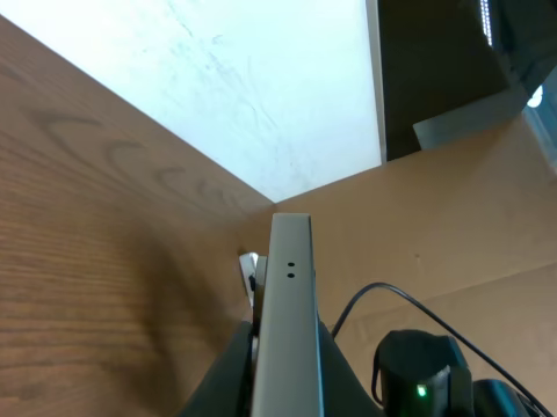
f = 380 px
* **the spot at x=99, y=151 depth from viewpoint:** 450 mm
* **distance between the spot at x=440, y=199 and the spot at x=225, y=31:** 804 mm
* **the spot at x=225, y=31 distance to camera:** 473 mm
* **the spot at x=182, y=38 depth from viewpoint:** 464 mm
